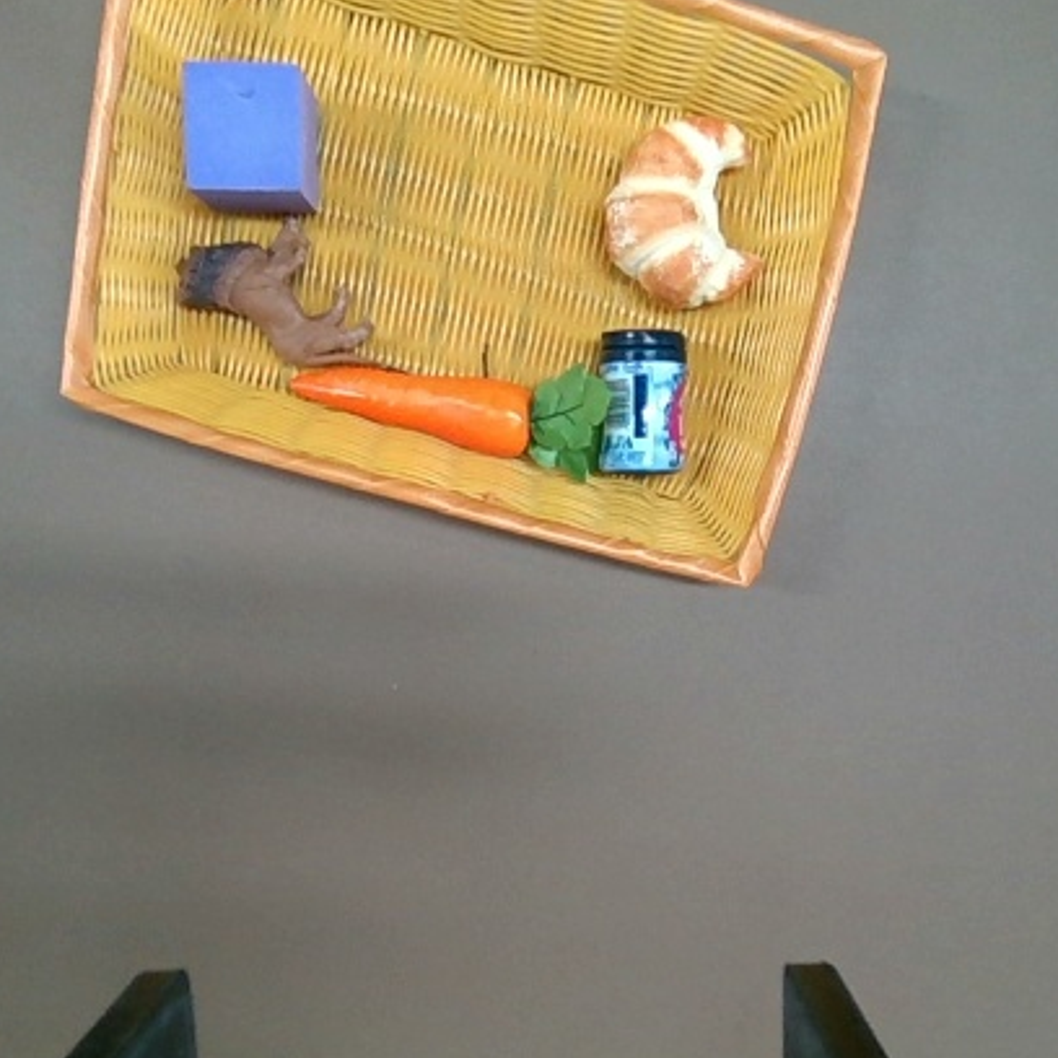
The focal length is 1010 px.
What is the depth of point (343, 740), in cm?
62.4
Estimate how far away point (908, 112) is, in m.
0.573
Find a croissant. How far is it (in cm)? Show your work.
Position in the image: (665, 242)
Endpoints: (669, 122), (690, 307)
Apparent size = sqrt((690 - 669)^2 + (307 - 122)^2) = 186 px
Physical size ≈ 9.9 cm
Distance = focal length * physical size / apparent size = 1010 * 9.9 / 186 = 53.8 cm
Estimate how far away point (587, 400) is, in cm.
54.9
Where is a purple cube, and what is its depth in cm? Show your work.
Position in the image: (250, 112)
Endpoints: (184, 139), (316, 135)
Apparent size = sqrt((316 - 184)^2 + (139 - 135)^2) = 132 px
Physical size ≈ 6.7 cm
Distance = focal length * physical size / apparent size = 1010 * 6.7 / 132 = 51.3 cm
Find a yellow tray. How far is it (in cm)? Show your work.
Position in the image: (486, 112)
Endpoints: (89, 132), (831, 318)
Apparent size = sqrt((831 - 89)^2 + (318 - 132)^2) = 765 px
Physical size ≈ 39.5 cm
Distance = focal length * physical size / apparent size = 1010 * 39.5 / 765 = 52.2 cm
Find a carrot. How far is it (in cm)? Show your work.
Position in the image: (481, 416)
Endpoints: (309, 371), (531, 426)
Apparent size = sqrt((531 - 309)^2 + (426 - 371)^2) = 229 px
Physical size ≈ 13.3 cm
Distance = focal length * physical size / apparent size = 1010 * 13.3 / 229 = 58.7 cm
